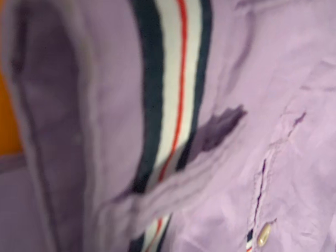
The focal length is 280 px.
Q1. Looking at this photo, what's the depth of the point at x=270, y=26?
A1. 2.7 in

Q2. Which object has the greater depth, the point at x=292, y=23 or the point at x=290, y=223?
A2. the point at x=290, y=223

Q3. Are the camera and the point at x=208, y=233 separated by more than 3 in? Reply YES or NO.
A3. YES

